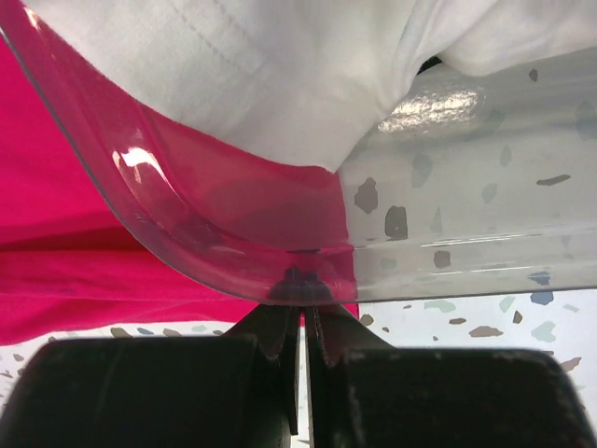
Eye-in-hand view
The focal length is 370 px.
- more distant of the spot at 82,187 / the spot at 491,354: the spot at 82,187
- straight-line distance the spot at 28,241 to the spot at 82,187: 5.7 cm
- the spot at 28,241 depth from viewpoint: 20.8 cm
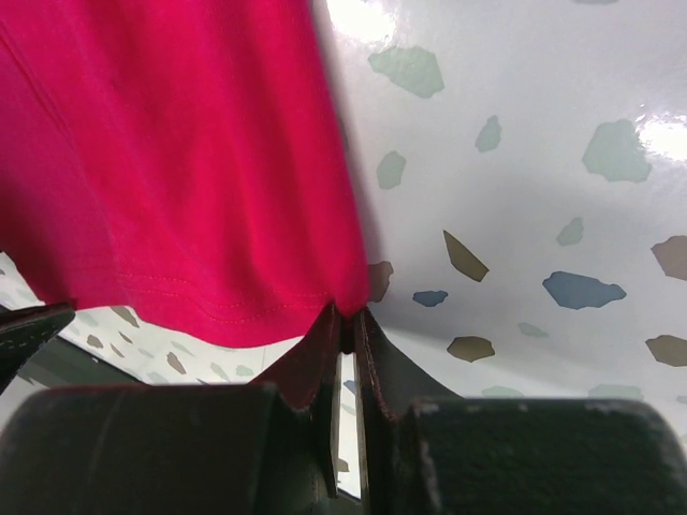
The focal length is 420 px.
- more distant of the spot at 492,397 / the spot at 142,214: the spot at 142,214
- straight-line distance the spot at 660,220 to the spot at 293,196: 9.0 cm
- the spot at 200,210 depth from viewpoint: 13.7 cm
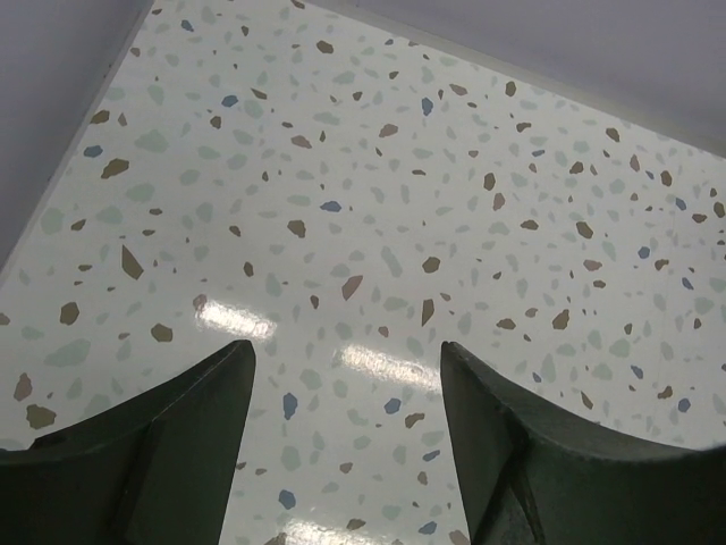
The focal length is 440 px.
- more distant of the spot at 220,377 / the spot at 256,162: the spot at 256,162
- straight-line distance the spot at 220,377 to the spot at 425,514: 32.3 cm
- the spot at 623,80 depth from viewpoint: 49.3 cm
